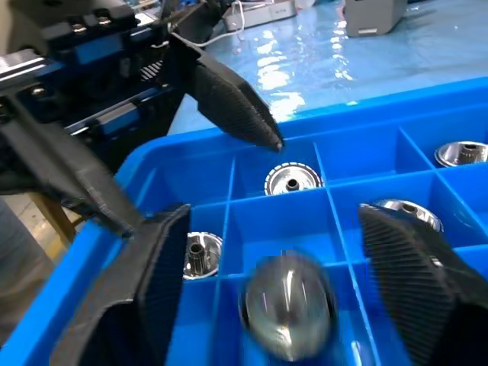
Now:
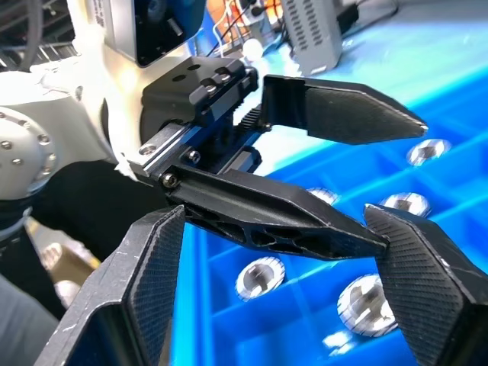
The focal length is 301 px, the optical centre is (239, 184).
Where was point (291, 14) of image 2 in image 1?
out of view
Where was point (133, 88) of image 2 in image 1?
out of view
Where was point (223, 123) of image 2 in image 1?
moved
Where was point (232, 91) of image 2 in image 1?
moved
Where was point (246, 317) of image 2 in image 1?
hidden
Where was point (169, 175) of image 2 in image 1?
moved
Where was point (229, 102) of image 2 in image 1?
moved
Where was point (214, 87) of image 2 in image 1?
moved
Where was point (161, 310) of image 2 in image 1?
on the gripper
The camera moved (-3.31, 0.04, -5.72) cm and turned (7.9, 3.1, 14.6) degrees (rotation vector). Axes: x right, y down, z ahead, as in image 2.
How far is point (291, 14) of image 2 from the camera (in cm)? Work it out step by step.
In image 1: out of view, so can't triangulate
Depth: about 53.5 cm
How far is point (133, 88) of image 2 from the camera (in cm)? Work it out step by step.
In image 1: out of view, so can't triangulate
Depth: about 12.7 cm
